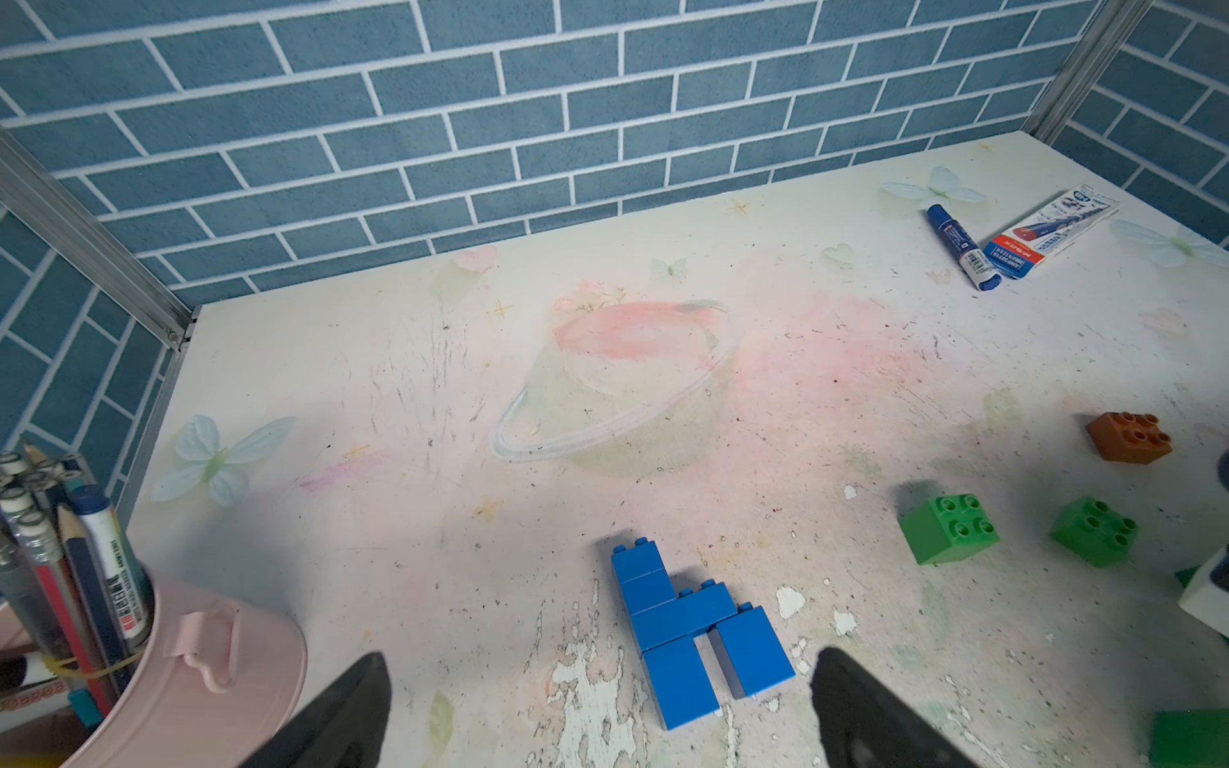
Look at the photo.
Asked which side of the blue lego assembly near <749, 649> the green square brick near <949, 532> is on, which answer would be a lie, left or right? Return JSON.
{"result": "left"}

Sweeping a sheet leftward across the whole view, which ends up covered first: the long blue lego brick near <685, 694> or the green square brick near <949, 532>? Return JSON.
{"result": "the green square brick"}

